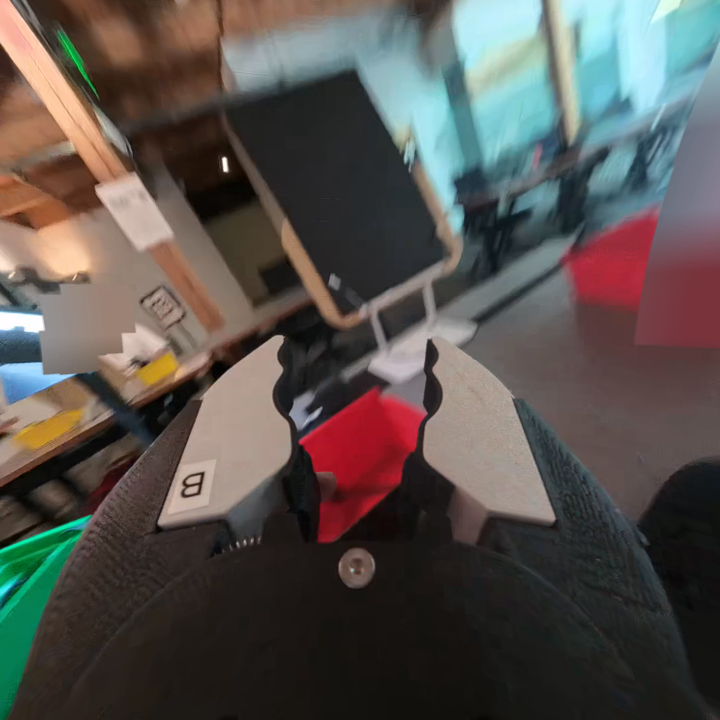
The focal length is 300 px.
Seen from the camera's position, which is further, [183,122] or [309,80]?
[183,122]

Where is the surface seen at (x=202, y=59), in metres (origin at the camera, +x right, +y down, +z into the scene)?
(-1.953, -3.718, 3.741)

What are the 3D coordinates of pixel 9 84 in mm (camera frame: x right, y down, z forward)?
(-3003, -2355, 2586)

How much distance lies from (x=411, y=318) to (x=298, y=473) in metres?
2.86

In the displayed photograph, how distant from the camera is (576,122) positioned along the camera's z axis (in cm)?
373.9

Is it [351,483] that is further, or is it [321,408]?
[321,408]

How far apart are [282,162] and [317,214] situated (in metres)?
0.11

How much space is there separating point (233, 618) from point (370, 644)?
0.066 feet

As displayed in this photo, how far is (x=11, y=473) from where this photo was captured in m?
1.41

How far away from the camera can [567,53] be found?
3.48m

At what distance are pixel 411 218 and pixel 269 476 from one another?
2.134 feet

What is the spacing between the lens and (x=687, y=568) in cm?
20.9

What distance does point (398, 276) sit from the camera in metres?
0.61

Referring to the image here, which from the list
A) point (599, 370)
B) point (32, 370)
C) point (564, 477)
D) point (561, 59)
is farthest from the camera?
point (561, 59)

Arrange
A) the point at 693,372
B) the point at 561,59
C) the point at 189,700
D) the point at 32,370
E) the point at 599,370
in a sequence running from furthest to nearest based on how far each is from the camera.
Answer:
the point at 561,59
the point at 32,370
the point at 599,370
the point at 693,372
the point at 189,700

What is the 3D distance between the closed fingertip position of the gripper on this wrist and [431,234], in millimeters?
570

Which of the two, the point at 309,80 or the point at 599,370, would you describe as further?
the point at 309,80

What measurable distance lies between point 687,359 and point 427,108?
6.17 metres

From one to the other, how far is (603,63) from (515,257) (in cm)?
312.1

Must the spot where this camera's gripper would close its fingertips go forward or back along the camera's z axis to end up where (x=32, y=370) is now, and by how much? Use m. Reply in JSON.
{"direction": "forward", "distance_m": 0.406}

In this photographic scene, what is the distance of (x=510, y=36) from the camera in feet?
14.63

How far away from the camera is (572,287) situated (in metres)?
0.66

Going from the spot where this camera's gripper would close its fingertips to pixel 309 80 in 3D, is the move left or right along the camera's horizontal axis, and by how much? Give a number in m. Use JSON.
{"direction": "left", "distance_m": 0.097}

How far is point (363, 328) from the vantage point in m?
3.24

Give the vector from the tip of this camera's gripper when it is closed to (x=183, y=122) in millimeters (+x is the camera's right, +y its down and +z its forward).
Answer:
(-2789, -3761, 4643)

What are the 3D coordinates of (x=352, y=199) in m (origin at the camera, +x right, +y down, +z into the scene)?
(-0.015, -0.314, 0.591)

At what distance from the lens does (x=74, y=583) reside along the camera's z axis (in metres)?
0.05
